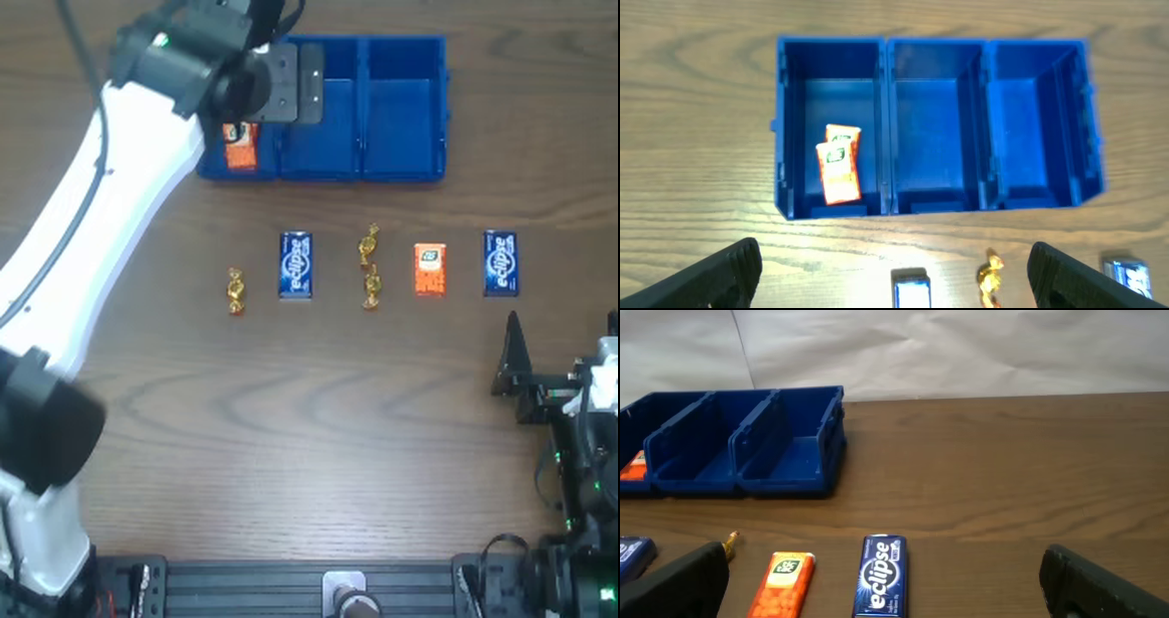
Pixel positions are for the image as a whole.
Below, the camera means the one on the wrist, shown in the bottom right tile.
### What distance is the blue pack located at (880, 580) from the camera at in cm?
Approximately 25.6 cm.

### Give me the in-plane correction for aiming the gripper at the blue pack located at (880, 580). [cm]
Move 0.7 cm to the left and 14.2 cm down to align with the blue pack located at (880, 580).

